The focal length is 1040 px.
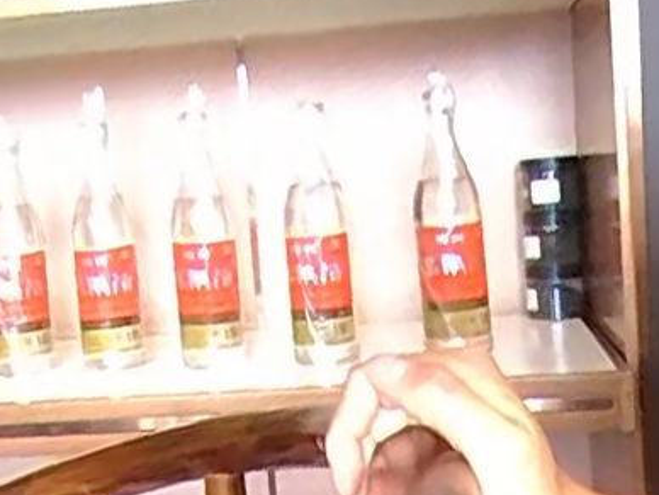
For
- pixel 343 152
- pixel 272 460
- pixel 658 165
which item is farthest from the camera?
pixel 343 152

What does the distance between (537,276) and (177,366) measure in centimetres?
43.0

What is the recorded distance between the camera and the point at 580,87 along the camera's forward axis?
123.7 centimetres

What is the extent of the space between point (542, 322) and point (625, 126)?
1.018ft

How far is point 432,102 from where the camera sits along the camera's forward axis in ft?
3.383

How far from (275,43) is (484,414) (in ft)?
3.450

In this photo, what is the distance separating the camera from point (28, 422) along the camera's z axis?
0.978 metres

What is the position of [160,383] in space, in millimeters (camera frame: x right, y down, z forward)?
(-174, 140, 1068)

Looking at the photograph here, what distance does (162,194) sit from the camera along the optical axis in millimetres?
1125

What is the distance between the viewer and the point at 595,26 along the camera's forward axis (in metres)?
1.227

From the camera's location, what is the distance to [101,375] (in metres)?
1.076

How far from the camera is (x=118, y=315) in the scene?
3.614ft

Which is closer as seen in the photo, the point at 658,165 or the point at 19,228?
the point at 658,165

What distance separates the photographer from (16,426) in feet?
3.199

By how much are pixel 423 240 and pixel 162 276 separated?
361mm

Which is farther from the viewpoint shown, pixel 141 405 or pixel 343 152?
pixel 343 152

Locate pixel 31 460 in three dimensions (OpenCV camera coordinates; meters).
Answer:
(-0.288, 0.205, 1.004)

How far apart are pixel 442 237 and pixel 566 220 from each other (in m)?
0.242

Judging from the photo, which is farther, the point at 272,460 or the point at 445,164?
the point at 445,164

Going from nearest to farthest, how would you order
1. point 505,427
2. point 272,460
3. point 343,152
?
point 505,427, point 272,460, point 343,152

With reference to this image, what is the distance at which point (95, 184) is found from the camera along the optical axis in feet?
3.667

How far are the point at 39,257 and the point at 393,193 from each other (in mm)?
445

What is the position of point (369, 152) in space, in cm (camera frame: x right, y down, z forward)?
(4.6, -11.0, 120.2)
